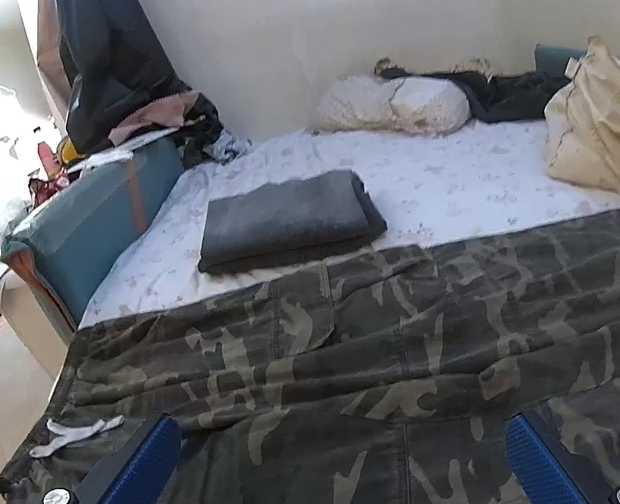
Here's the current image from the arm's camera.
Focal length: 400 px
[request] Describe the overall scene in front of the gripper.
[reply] A bed with a pale floral sheet stands against a light wall, with a dark grey cloth bundle on it and a camouflage garment spread out in the foreground. A whitish pillow, a black cloth and a cream-coloured fabric item lie toward the back. On the left, dark items hang above a blue-green bed end with more clutter around it.
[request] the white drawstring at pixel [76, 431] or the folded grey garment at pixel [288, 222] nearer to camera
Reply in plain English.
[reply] The white drawstring is nearer the lens.
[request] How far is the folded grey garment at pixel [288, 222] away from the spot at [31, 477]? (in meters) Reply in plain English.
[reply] Around 0.504m.
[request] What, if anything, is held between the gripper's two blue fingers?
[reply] The gripper isn't holding anything between its fingers.
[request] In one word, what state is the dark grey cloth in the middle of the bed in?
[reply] Folded
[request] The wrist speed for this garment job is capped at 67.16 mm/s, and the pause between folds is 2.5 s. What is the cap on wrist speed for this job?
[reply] 67.16 mm/s
